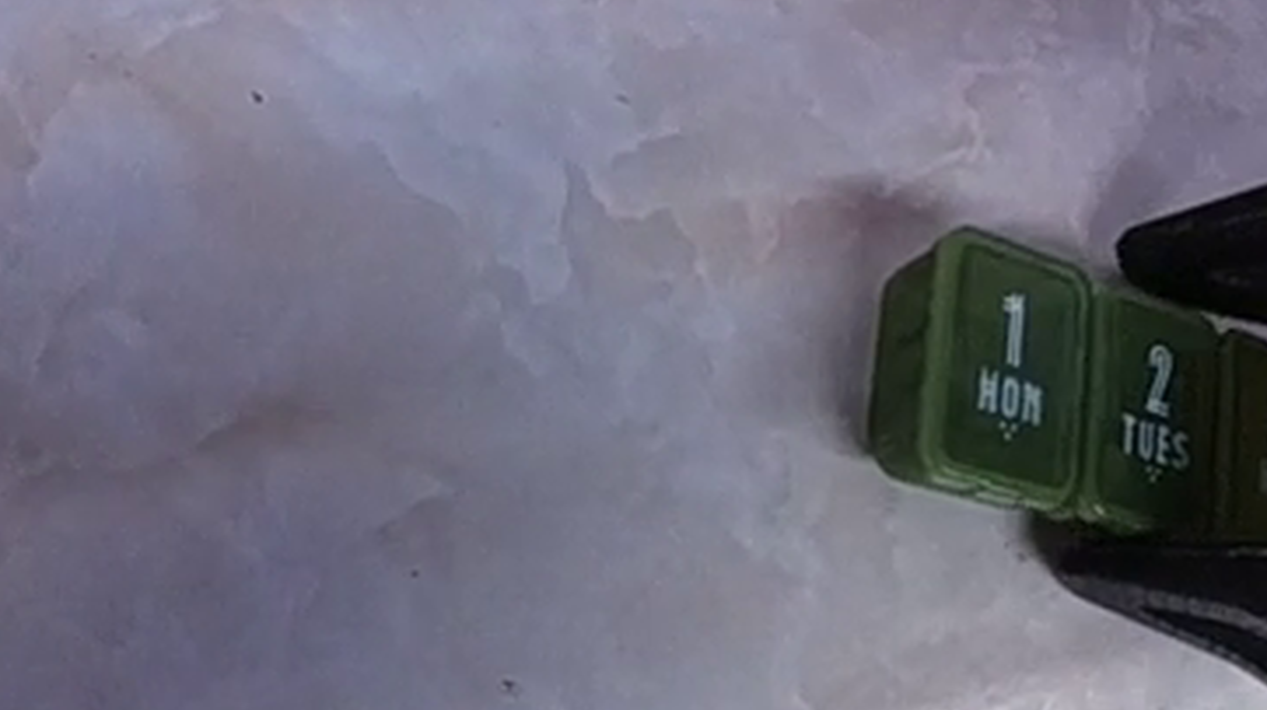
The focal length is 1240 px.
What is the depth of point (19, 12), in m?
0.158
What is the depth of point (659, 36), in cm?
20.1
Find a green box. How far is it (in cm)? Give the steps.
Position in the image: (985, 323)
Endpoints: (967, 493), (999, 240)
Size in pixels = √((999 − 967)² + (493 − 240)²) = 255 px
Actual size ≈ 4.1 cm
Distance = focal length × actual size ÷ size in pixels = 1240 × 4.1 ÷ 255 = 19.9 cm
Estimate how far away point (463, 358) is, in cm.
17.5
